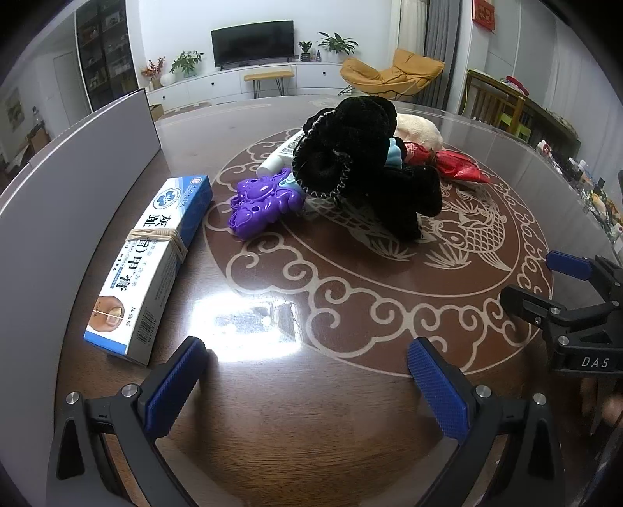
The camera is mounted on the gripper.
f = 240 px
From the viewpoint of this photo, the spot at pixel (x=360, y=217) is 15 centimetres away.
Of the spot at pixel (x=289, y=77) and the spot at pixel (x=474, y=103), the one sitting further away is the spot at pixel (x=289, y=77).
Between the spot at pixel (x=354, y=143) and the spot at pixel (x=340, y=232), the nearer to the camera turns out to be the spot at pixel (x=354, y=143).
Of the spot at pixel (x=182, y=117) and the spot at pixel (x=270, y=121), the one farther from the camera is the spot at pixel (x=182, y=117).
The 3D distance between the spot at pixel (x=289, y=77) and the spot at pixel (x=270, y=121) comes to 218 centimetres.
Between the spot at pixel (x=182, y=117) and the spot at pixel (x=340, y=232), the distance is 40 centimetres.
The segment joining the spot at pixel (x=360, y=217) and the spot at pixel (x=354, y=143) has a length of 6 centimetres.
